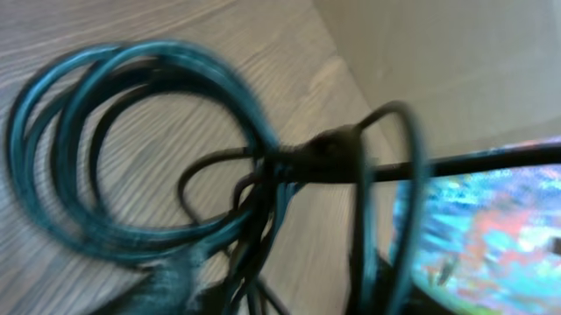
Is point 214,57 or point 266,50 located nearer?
point 214,57

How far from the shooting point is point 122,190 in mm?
267

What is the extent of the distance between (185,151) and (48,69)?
14.3 centimetres

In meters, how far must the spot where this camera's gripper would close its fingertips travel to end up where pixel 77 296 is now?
0.22

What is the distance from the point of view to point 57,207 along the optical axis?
227 mm

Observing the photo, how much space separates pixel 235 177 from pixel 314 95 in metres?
0.30

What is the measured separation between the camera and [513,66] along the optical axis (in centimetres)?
63.1

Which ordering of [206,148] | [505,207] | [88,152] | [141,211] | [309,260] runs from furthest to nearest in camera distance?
[505,207]
[309,260]
[206,148]
[141,211]
[88,152]

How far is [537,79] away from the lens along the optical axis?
0.63 meters

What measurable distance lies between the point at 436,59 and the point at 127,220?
2.382ft

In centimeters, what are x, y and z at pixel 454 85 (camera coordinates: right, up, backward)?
(42.9, 18.0, -70.0)

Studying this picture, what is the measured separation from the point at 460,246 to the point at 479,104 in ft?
1.94

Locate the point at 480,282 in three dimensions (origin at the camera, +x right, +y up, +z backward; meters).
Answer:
(0.793, -0.495, -1.121)

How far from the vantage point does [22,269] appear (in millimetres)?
204

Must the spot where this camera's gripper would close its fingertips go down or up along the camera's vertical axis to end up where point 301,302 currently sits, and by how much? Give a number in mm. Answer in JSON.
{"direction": "down", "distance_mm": 178}

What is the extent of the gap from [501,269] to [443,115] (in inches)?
27.94

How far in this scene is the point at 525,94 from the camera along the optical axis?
65.4cm

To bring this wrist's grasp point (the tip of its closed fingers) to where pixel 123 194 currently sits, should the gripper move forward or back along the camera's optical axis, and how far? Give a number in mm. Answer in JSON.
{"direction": "forward", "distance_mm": 172}

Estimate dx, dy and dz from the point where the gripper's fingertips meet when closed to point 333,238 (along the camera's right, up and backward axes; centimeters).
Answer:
(9.6, -11.3, -42.4)

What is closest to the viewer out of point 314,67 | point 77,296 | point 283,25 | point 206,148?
point 77,296

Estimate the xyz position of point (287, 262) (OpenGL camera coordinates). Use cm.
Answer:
(0.8, -15.1, -41.2)

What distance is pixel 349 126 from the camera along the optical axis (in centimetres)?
68.8

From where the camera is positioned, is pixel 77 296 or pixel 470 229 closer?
pixel 77 296

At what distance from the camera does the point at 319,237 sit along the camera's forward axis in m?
0.49

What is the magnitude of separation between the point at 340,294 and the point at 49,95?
1.603 ft

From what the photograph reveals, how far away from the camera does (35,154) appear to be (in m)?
0.23

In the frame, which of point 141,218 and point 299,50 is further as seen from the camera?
point 299,50
